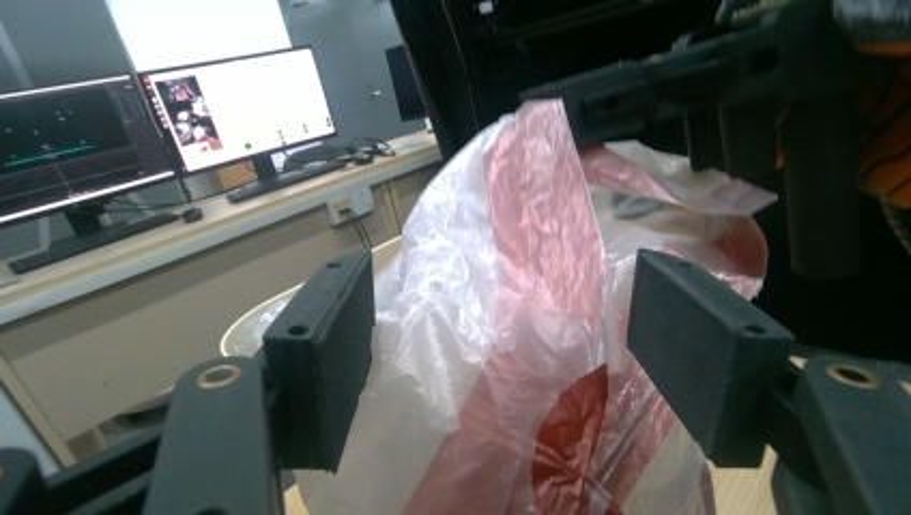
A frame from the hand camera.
Prompt: With 12 o'clock as straight ahead, which is closer to the direction of the monitor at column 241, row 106 for a viewer in front of the camera looking back at it: 3 o'clock or 9 o'clock?
Response: 3 o'clock

Prompt: Which side should I shove the monitor from, right or left, so it slides out of the frame across the closer side edge?
Response: Right

